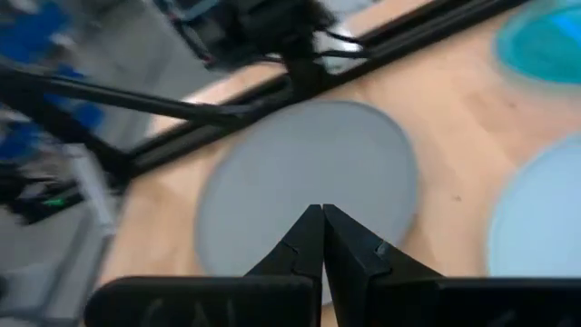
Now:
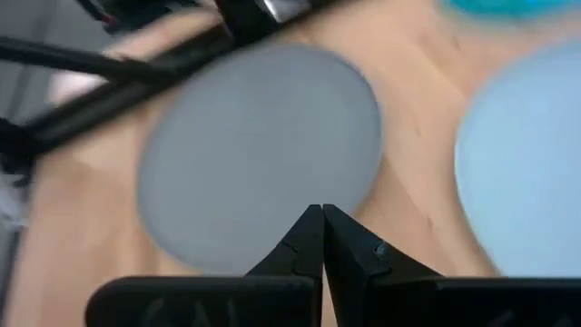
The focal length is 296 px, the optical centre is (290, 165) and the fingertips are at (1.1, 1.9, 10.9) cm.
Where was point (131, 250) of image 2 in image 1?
[184, 265]
